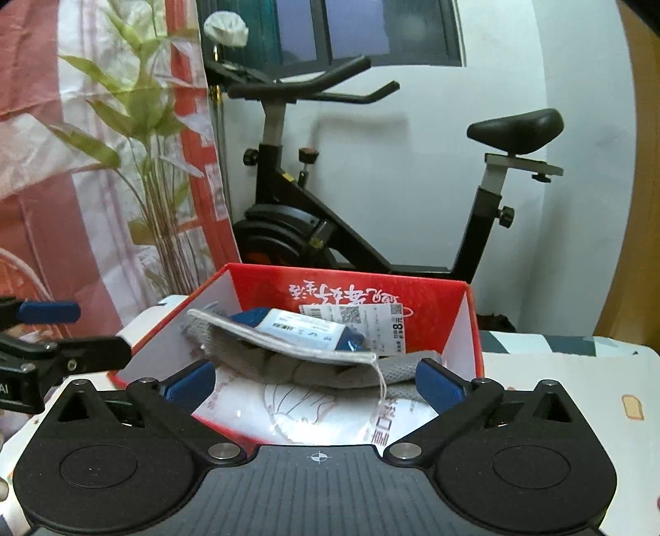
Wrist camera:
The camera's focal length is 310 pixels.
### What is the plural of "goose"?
The plural of "goose" is "geese".

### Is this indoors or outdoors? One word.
Indoors

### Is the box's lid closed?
No, the box is open and its contents can be seen.

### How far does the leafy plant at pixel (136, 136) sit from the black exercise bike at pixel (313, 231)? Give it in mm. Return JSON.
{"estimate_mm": 521}

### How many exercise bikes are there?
There is one exercise bike.

